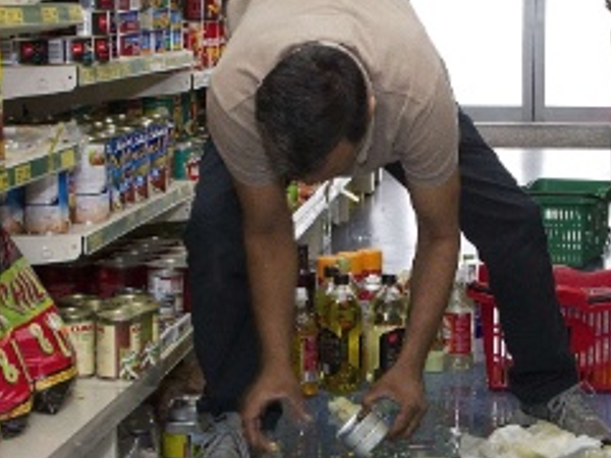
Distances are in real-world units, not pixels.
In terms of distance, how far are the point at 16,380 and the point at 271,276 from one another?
2.46 ft

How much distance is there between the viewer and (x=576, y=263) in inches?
317

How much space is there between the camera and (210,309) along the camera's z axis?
464 centimetres

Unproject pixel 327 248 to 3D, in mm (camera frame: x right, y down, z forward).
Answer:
(114, 100, 9039)

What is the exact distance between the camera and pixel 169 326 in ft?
16.3

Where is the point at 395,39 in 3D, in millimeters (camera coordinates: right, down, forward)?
(210, -440, 4002)

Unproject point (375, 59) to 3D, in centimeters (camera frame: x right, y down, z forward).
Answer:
(16, -38, 390)

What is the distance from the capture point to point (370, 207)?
11030mm

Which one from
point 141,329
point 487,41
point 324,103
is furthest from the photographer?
point 487,41

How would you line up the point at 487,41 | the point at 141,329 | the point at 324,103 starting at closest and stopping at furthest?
the point at 324,103 → the point at 141,329 → the point at 487,41

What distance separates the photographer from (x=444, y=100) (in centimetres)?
410

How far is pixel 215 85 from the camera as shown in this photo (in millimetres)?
4049

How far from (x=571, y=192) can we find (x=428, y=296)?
398 cm

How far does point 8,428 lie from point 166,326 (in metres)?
1.15

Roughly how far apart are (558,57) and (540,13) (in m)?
0.45

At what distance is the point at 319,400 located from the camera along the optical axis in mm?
5645

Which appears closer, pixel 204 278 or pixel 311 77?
pixel 311 77

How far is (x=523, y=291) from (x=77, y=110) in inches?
65.1

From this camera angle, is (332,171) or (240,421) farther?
(240,421)

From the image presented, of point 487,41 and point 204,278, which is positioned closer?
point 204,278

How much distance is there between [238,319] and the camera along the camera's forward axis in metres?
4.67

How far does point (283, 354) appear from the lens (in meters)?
4.37

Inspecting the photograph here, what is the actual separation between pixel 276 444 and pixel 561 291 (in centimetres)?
128
